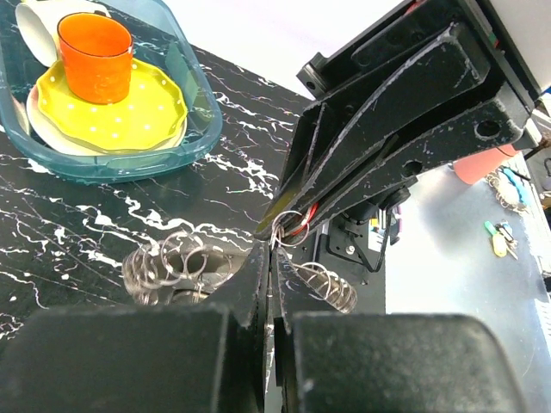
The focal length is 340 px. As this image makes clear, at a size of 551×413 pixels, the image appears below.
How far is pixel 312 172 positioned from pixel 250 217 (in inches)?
13.49

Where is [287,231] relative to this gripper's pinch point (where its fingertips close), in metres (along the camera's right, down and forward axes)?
(0.007, -0.009, 0.013)

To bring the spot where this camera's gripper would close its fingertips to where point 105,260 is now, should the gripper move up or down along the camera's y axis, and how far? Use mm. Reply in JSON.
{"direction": "down", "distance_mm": 41}

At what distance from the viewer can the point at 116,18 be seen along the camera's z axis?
0.605 meters

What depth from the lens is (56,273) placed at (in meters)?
0.369

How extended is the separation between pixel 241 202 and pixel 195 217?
7.6cm

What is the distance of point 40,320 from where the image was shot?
3.5cm

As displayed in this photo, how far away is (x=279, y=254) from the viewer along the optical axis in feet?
0.429

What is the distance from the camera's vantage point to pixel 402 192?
1.525 feet

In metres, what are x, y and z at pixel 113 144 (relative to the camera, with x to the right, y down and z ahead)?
(-0.223, -0.088, 0.454)

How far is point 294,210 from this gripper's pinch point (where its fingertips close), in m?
0.024

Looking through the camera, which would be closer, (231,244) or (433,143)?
(433,143)

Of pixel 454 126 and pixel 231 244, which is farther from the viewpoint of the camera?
pixel 231 244

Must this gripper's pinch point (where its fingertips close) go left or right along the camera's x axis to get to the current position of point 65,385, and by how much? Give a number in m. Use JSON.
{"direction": "left", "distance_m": 0.018}

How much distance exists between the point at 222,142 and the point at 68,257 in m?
0.285

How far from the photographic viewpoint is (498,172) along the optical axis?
2.752ft

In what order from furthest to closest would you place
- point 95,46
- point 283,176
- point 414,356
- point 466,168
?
point 466,168 > point 95,46 > point 283,176 > point 414,356

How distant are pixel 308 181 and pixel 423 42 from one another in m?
0.071

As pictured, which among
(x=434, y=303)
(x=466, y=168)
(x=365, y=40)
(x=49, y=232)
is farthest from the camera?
(x=466, y=168)

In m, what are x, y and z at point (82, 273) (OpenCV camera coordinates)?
(-0.221, 0.072, 0.378)

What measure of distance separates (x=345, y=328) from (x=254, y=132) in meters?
0.587

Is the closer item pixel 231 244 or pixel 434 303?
pixel 231 244

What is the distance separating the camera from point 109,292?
1.243 feet

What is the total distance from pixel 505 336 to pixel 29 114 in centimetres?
80.4

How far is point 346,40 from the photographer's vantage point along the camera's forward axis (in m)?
0.646

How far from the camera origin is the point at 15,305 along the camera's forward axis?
34.0 cm

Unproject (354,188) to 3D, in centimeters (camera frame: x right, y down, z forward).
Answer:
(3.6, -1.0, 15.4)
